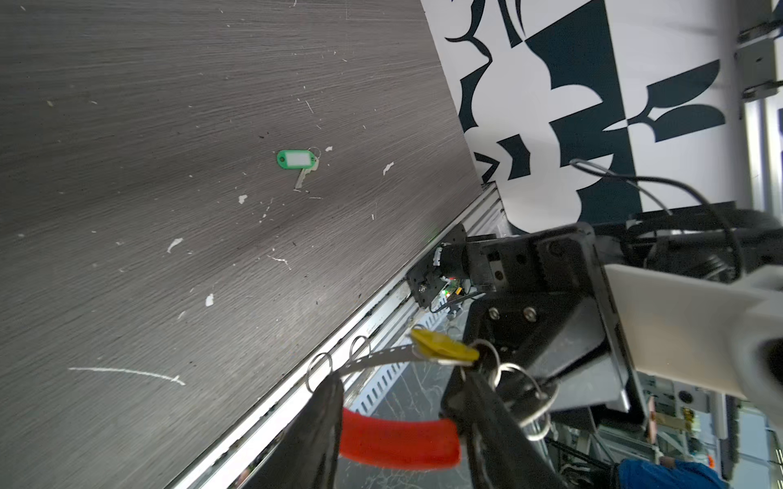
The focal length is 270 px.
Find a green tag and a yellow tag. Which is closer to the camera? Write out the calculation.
Green tag: pixel (292, 158), depth ≈ 34.8 cm
Yellow tag: pixel (436, 345), depth ≈ 12.3 cm
Compare the depths: 12.3 < 34.8
Answer: yellow tag
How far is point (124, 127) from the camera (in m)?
0.247
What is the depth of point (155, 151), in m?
0.259
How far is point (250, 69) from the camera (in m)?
0.328
